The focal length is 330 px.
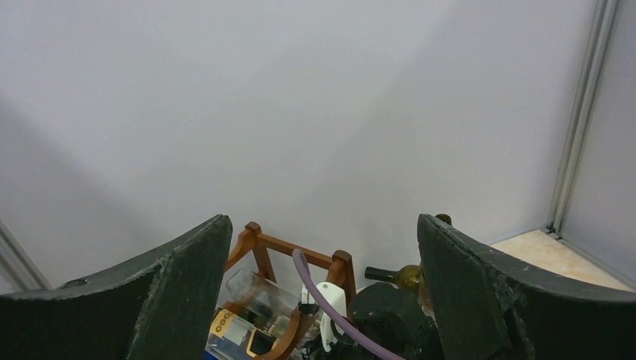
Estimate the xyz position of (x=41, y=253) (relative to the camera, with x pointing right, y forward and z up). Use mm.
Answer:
(-508, 579, -132)

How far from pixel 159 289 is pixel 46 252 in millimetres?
682

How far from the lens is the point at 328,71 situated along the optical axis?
1.928 feet

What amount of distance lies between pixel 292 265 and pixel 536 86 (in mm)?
683

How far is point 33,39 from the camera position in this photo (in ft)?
1.503

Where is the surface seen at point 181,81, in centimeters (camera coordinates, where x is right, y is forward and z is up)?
(-23.2, 53.1, 16.2)

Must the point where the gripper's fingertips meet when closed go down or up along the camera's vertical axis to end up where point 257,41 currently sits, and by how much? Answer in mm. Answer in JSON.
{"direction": "up", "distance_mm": 249}

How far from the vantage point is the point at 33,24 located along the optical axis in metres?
0.452

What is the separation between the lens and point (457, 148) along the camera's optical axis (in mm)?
734

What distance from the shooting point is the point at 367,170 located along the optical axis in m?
0.695

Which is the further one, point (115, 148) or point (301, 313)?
point (115, 148)

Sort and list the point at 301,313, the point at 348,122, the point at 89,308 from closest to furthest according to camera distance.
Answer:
the point at 89,308 < the point at 301,313 < the point at 348,122

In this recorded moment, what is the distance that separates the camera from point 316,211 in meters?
0.702

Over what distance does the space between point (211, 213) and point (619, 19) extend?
917 millimetres

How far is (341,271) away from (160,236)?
36.7 cm

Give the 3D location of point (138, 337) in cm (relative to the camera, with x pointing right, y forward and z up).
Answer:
(-4.4, 7.6, -3.7)

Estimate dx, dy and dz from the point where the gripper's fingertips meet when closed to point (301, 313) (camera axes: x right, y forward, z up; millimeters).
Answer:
(-29, 290, -163)

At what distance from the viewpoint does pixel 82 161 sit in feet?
1.764

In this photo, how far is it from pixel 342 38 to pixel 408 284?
1.753 ft

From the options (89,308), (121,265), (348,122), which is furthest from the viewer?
(348,122)

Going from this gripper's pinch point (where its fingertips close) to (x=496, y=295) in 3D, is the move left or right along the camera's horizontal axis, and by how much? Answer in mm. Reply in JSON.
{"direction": "right", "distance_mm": 44}

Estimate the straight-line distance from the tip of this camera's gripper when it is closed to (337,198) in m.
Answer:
0.554

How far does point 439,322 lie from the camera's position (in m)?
0.122

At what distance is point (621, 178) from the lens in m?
0.729

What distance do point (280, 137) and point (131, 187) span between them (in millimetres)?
280

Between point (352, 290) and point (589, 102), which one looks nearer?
point (352, 290)

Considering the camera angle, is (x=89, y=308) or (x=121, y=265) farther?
(x=121, y=265)
